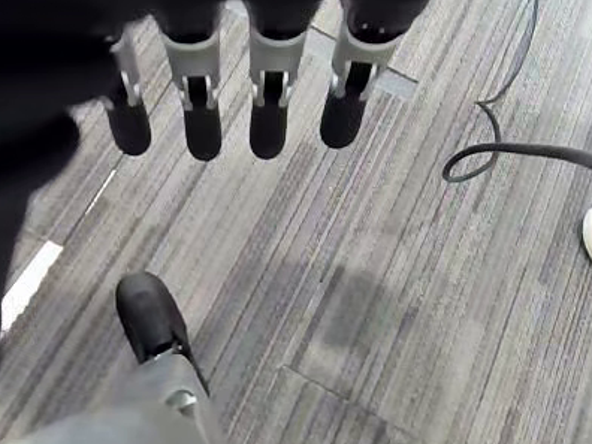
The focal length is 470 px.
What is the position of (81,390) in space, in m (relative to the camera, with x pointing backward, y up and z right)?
(-0.513, -0.194, -0.246)

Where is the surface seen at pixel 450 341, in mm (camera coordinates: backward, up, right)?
(-605, -154, 197)

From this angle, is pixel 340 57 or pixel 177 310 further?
pixel 177 310

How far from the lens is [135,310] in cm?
52.5

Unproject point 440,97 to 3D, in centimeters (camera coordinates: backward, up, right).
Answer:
(-71.7, 18.1, 21.0)

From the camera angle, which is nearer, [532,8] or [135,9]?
[135,9]

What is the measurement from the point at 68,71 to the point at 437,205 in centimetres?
63.6

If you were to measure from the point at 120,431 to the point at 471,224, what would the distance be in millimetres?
563

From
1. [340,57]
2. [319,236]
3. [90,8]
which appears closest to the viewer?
[90,8]

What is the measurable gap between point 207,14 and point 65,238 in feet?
1.66

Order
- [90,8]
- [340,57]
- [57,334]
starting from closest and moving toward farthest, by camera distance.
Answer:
[90,8]
[340,57]
[57,334]

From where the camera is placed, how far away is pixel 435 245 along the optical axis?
0.64 m

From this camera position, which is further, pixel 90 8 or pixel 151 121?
pixel 151 121

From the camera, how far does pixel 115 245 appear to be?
1.879 ft

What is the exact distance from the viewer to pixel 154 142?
0.62m

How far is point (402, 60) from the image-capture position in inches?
28.65

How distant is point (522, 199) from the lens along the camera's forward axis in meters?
0.68

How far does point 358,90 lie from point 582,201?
26.16 inches

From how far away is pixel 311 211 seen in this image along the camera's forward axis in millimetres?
630

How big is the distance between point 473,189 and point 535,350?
0.23 meters

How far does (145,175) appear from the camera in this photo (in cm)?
60.8

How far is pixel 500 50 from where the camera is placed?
29.94 inches

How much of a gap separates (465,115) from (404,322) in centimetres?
32.2
